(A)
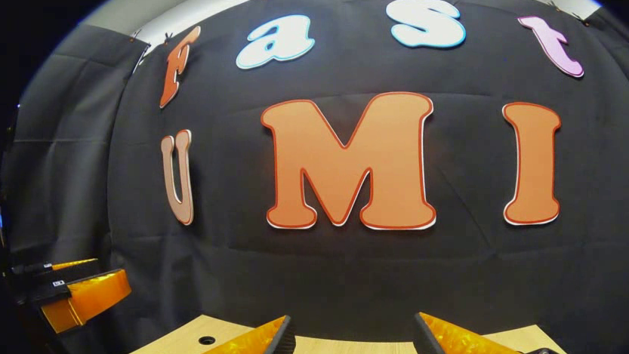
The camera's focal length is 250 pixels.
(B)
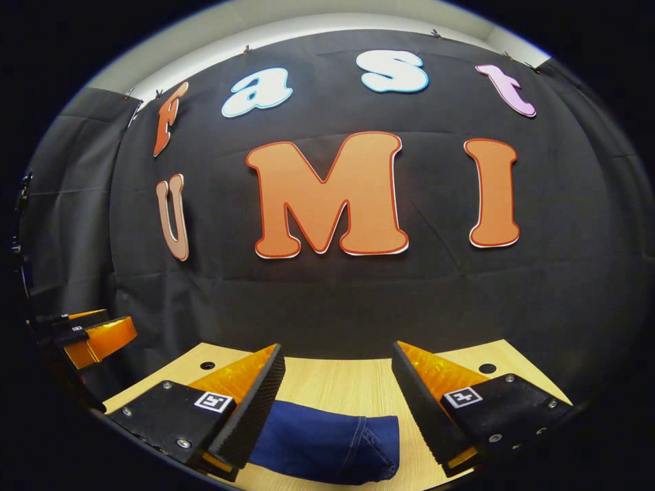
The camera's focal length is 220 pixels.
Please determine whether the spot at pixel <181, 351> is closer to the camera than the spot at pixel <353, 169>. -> no
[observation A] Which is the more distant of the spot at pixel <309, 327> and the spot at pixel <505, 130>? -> spot at pixel <309, 327>
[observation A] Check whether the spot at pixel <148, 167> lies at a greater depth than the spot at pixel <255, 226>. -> yes
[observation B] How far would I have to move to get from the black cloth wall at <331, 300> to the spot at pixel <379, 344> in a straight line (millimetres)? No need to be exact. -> 191
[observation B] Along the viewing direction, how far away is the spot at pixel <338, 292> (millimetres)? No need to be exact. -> 521
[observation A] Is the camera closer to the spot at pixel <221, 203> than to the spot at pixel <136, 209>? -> yes
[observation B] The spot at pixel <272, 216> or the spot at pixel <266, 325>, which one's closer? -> spot at pixel <272, 216>
